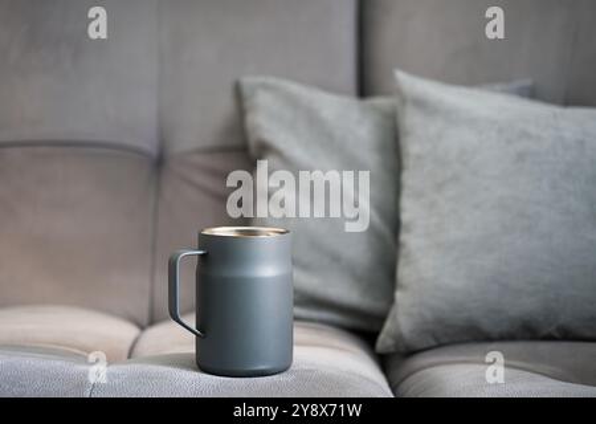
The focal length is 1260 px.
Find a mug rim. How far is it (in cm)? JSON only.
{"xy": [244, 231], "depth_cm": 120.3}
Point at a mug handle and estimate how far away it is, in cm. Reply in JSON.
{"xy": [175, 288], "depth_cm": 116.9}
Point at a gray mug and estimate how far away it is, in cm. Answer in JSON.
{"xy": [240, 300], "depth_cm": 113.8}
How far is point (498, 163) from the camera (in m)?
1.459
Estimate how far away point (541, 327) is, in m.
1.421
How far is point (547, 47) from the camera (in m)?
1.665
